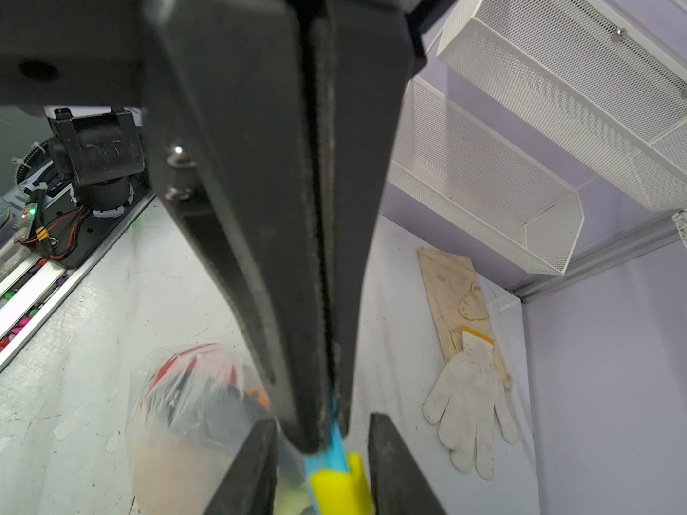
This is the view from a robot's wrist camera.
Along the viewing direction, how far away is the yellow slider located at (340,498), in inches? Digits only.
2.7
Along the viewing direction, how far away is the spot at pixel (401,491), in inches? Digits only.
2.7
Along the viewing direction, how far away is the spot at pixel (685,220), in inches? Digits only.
15.7
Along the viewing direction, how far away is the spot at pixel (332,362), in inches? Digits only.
2.7
